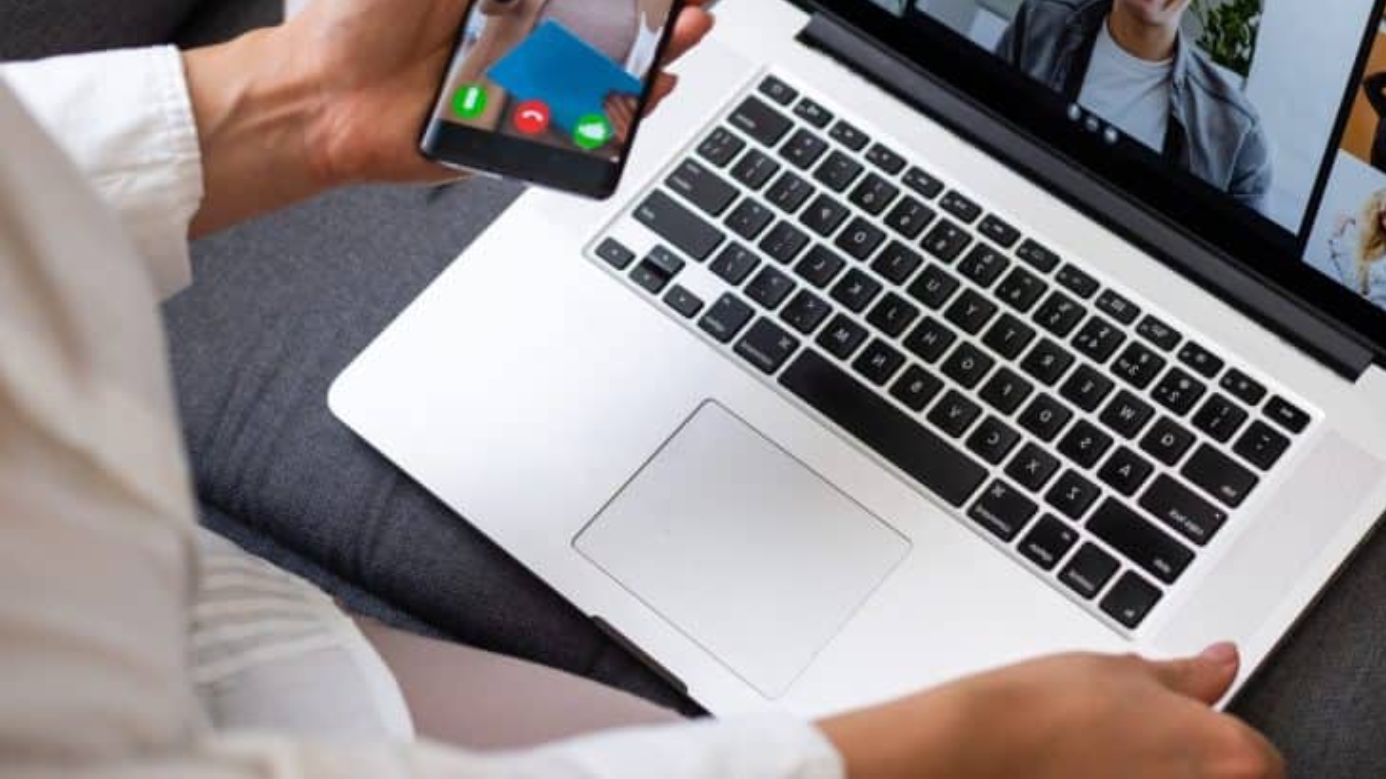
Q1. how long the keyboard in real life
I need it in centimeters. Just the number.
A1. 25.4

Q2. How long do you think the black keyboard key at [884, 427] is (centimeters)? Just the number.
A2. 8.6

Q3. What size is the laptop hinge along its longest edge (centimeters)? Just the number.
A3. 26.2

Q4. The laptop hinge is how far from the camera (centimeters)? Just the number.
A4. 115.8

